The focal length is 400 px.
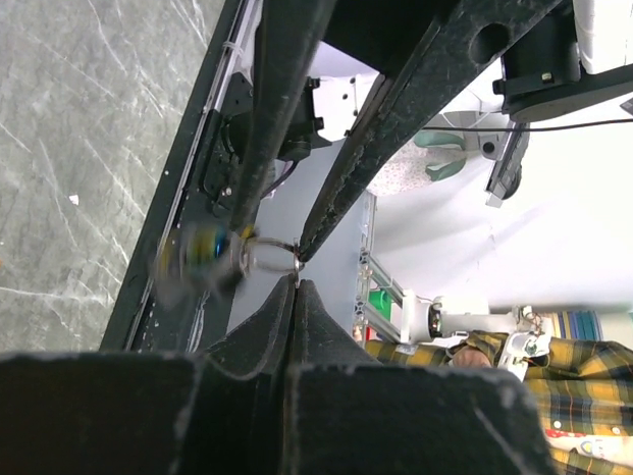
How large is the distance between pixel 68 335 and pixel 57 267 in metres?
0.059

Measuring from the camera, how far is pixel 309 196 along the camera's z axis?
2.415 ft

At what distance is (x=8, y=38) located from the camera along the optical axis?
318mm

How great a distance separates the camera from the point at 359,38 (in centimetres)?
12.0

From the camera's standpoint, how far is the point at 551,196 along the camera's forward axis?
118.9 centimetres

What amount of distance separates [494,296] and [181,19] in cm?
189.5

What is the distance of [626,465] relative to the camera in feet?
2.536

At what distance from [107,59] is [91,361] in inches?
17.69

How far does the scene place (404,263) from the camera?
5.660ft

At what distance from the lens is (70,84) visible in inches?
14.15

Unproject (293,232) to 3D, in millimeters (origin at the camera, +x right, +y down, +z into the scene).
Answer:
(-39, -8, 673)

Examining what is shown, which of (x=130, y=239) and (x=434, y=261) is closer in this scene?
(x=130, y=239)

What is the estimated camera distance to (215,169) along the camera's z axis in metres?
0.507

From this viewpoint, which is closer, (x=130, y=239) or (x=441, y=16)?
(x=441, y=16)

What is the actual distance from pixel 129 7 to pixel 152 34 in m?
0.032

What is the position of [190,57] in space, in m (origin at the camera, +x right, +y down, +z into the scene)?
(-0.159, -0.226, 0.499)

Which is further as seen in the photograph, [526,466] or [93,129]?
[93,129]

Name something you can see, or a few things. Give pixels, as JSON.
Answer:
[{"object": "blurred small padlock", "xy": [201, 257]}, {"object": "key", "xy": [294, 267]}]
